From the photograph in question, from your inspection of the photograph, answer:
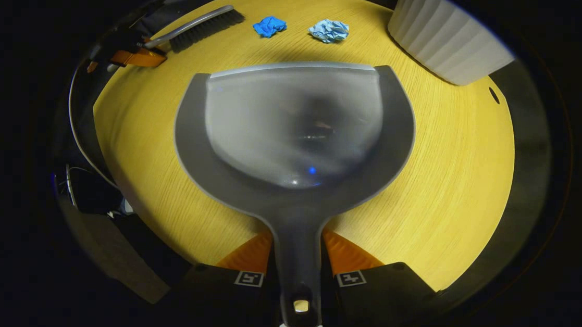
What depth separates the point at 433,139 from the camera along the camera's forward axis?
0.466 ft

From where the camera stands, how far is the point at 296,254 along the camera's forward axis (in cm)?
9.3

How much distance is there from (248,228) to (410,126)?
0.616 ft

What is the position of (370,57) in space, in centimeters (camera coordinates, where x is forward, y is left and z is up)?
(15.9, -10.4, 15.9)

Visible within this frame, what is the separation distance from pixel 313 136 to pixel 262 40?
0.587ft

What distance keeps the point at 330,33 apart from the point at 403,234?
28.7 centimetres

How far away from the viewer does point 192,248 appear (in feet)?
0.489

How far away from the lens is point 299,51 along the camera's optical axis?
0.543 ft

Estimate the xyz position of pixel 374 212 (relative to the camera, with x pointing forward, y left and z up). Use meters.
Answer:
(0.141, -0.080, -0.054)

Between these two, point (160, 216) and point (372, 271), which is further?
point (160, 216)

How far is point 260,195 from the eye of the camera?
0.138 metres

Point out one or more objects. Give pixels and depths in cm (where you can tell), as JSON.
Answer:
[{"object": "broom", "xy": [201, 25]}, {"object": "white ribbed garbage bin", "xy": [447, 36]}, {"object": "grey dustpan", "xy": [296, 123], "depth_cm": 15.5}]

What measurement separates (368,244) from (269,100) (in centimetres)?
19.6

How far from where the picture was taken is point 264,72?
153 millimetres

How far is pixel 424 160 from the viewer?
141mm

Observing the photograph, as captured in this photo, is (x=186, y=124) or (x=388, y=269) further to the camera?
(x=186, y=124)

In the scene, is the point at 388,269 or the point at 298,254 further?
the point at 298,254

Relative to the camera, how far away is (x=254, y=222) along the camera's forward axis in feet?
0.488
